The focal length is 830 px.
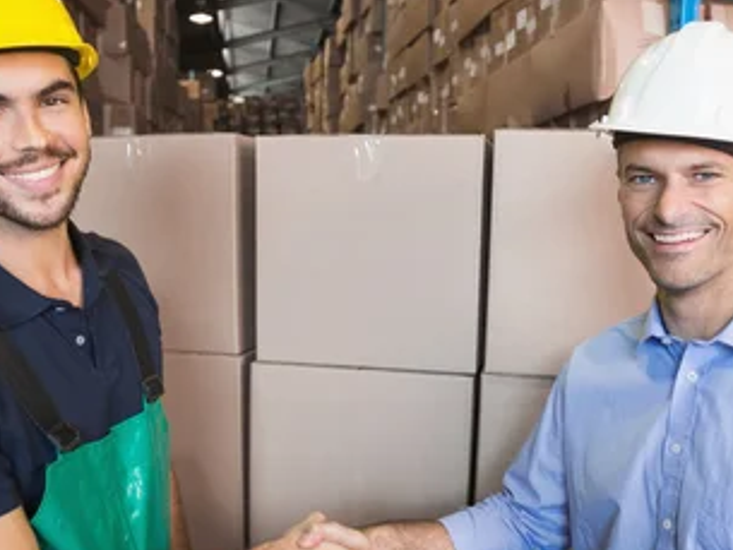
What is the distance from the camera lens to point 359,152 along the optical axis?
1.92m

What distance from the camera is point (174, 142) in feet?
6.64

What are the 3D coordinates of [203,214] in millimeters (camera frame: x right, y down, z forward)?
(-394, -143, 2010)

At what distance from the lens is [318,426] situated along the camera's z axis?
79.7 inches

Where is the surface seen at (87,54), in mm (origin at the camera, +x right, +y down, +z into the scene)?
(-510, -403, 1540)

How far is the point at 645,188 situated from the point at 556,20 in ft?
5.78

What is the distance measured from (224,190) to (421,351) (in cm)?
60

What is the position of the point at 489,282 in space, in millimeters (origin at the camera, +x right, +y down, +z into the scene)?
(285, 18, 1943)

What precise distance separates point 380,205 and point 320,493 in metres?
0.73

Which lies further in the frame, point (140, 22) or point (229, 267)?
point (140, 22)

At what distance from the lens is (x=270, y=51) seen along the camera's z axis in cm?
1782

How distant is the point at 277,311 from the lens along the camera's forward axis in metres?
2.02

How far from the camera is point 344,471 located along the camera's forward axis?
2.02m

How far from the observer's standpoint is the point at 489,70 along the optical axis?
3832 millimetres

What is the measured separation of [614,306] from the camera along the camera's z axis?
1.88 m

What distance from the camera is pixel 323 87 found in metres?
11.4

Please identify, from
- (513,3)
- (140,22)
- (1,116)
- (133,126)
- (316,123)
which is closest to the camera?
(1,116)

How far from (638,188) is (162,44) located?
716cm

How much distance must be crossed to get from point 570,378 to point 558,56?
1.53 metres

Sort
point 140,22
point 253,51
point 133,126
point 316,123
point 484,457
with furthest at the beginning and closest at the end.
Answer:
point 253,51 → point 316,123 → point 140,22 → point 133,126 → point 484,457

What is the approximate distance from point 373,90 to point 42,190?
6.14 m

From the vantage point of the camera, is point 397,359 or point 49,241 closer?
point 49,241

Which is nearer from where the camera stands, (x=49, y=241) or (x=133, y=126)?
(x=49, y=241)
